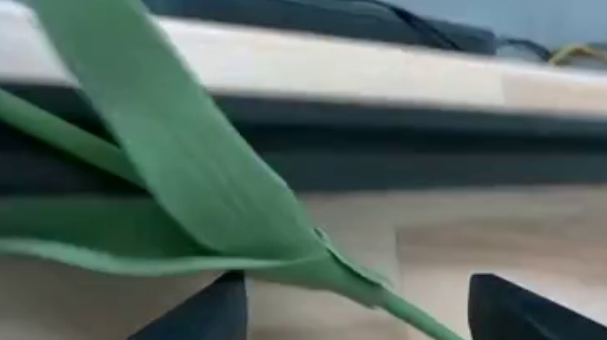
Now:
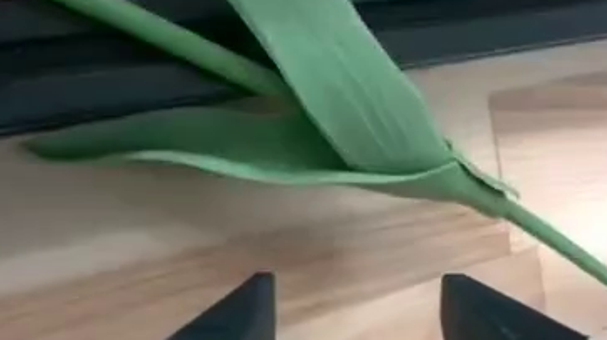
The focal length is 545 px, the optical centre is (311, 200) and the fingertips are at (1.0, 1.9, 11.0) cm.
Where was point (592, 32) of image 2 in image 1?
[486, 179]
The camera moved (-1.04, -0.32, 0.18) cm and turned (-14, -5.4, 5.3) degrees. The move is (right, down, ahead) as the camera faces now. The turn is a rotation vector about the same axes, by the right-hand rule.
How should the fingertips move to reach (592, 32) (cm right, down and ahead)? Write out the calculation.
In image 1: (486, 179)
Lens distortion: small
Corrected for the turn = (486, 179) rotated by (14, 5.4, -5.3) degrees = (545, 18)
Shift in x = 545 − 592 = -47 px
Pixels from centre = 545 − 311 = 234 px
Depth = (focal length × move right − pixels from centre × move ahead) ÷ shift = (545 × (-1.04) − 234 × 0.18) ÷ (-47) = (-566.8 − 42.12) ÷ (-47) = -608.92 ÷ (-47) = 13.0 cm
Right of the camera = (x − centre x) × depth ÷ focal length = (592 − 311) × 13.0 ÷ 545 = 6.7 cm
Down from the camera = (y − centre y) × depth ÷ focal length = (32 − 200) × 13.0 ÷ 545 = -4.0 cm
From the fingertips = (right, down, depth) − fingertips = (6.7, -4.0, 13.0) − (1.0, 1.9, 11.0) = (5.7, -5.9, 2.0) cm
If I closed now, would that point be between the fingertips? no
